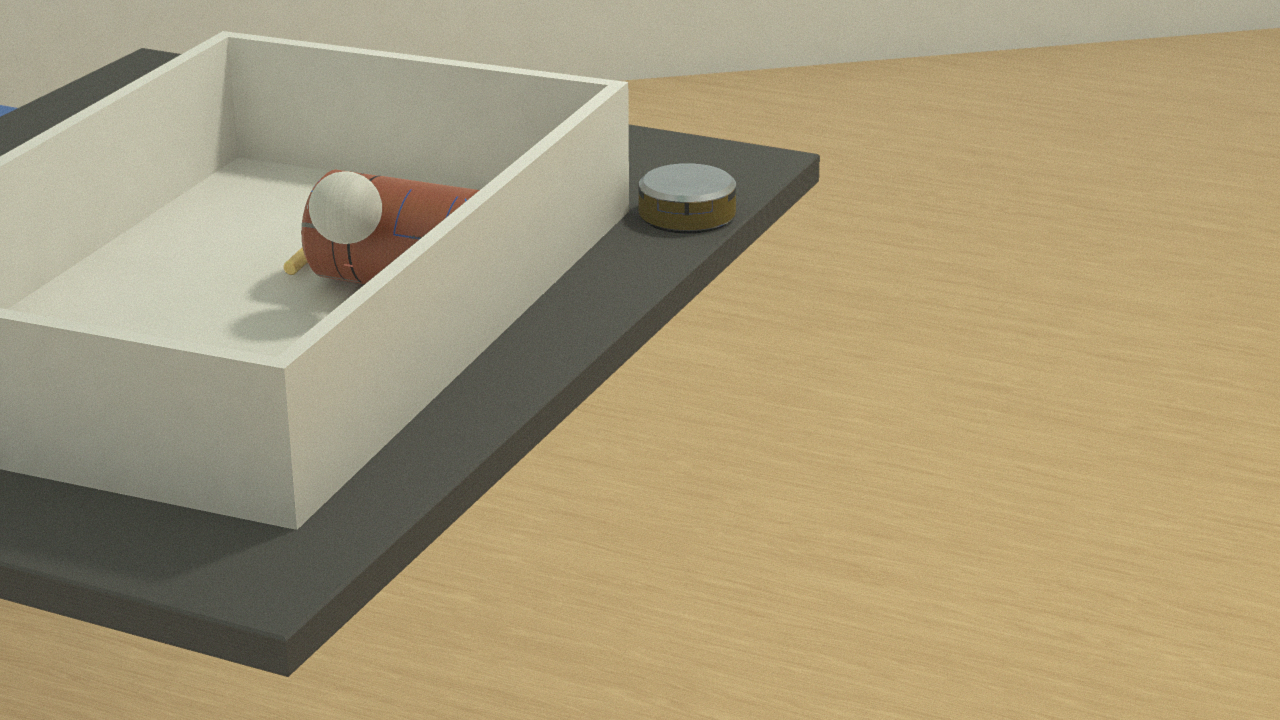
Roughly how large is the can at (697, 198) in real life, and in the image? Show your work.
Physical size ≈ 8.3 cm
Endpoints: (639, 198), (735, 198)
Size in the image = 735 − 639 = 96 px
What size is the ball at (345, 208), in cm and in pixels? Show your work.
Physical size ≈ 5.6 cm
Endpoints: (345, 171), (345, 243)
Size in the image = 243 − 171 = 72 px
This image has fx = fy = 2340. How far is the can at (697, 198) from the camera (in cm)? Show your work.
Distance from the camera = focal length × physical size / size in the image = 2340 × 8.3 / 96 = 202.3 cm
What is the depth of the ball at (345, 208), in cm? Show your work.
Distance from the camera = focal length × physical size / size in the image = 2340 × 5.6 / 72 = 182.0 cm
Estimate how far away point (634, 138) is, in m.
2.23
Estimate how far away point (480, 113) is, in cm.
206.6
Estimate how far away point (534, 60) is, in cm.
488.8
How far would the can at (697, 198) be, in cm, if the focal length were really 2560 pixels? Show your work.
Distance from the camera = focal length × physical size / size in the image = 2560 × 8.3 / 96 = 221.3 cm
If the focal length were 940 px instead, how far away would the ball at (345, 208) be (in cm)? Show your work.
Distance from the camera = focal length × physical size / size in the image = 940 × 5.6 / 72 = 73.1 cm
